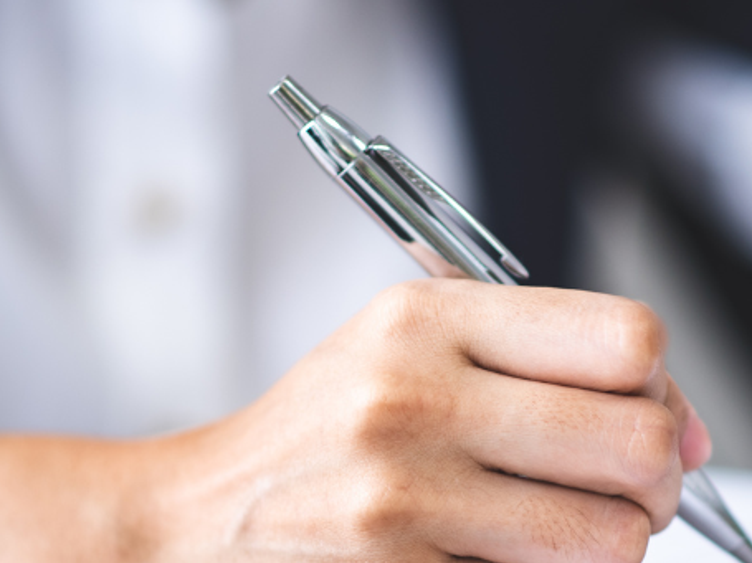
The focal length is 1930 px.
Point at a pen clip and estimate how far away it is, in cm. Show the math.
Position in the image: (448, 215)
Opposite edges: (372, 141), (518, 279)
Apparent span = √((518 − 372)² + (279 − 141)²) = 201 px
Real span ≈ 4.3 cm
Distance from the camera = focal length × real span ÷ apparent span = 1930 × 4.3 ÷ 201 = 41.3 cm
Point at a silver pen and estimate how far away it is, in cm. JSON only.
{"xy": [456, 256], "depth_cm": 41.0}
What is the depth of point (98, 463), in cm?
43.0
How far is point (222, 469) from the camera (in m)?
0.408
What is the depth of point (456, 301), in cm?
39.1
